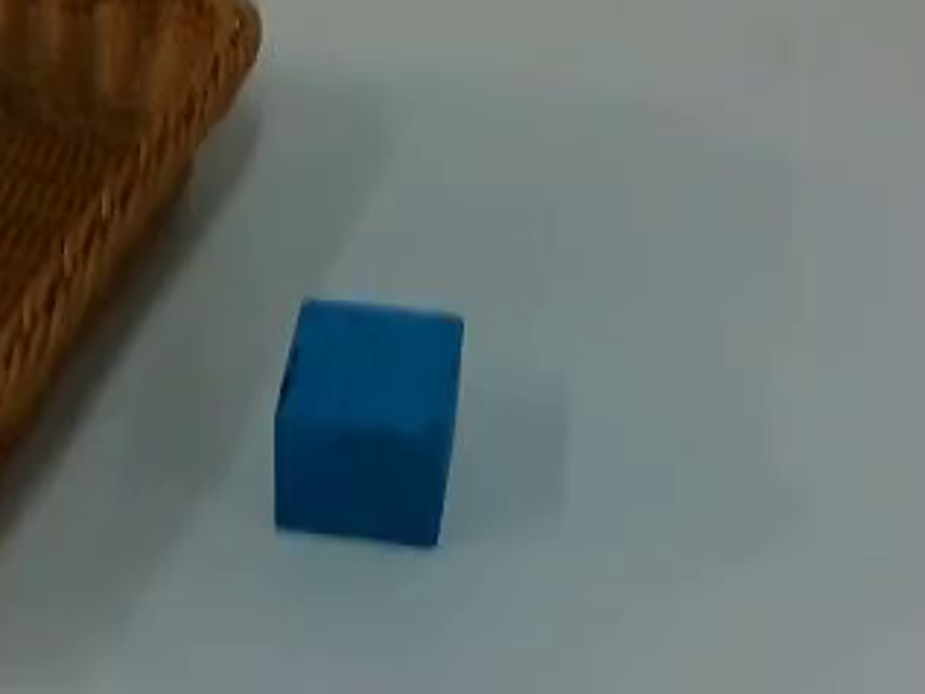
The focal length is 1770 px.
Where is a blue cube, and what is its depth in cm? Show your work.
Location: (369, 421)
Endpoints: (351, 536), (380, 308)
Span in the image = sqrt((380 - 351)^2 + (536 - 308)^2) = 230 px
Real span: about 6.8 cm
Distance = focal length * real span / span in the image = 1770 * 6.8 / 230 = 52.3 cm
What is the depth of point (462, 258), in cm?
61.5
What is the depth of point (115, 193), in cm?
53.4
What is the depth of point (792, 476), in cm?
54.7
